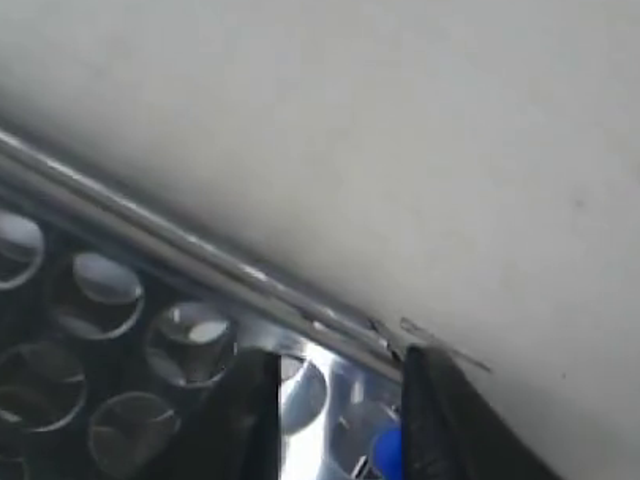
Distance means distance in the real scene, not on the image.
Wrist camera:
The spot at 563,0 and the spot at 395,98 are 7.4 cm apart.
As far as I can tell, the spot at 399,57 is 28.2 cm from the camera.
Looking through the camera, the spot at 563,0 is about 28.7 cm away.
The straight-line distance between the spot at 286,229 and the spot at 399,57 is 7.5 cm.
